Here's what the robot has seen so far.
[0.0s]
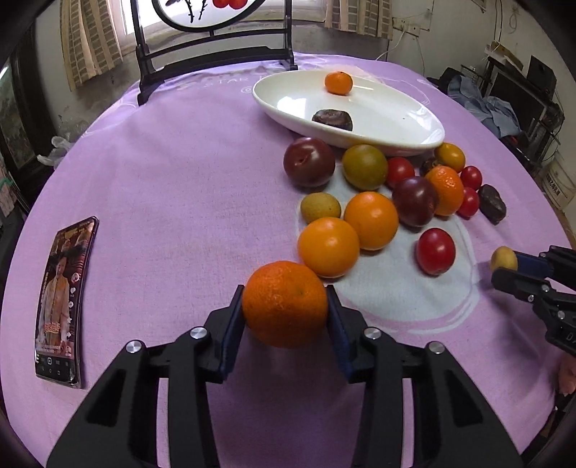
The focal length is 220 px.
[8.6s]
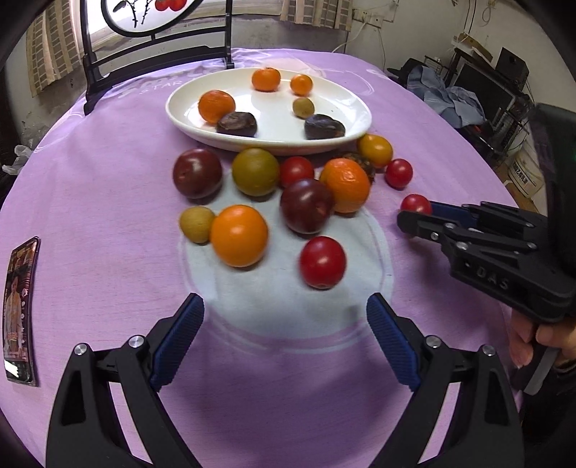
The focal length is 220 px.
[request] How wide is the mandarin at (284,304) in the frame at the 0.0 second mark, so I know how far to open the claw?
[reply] 4.0cm
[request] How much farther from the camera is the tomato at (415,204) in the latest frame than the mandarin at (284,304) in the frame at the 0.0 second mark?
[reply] 6.4cm
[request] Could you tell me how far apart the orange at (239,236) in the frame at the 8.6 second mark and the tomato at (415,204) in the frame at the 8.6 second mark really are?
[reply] 13.6cm
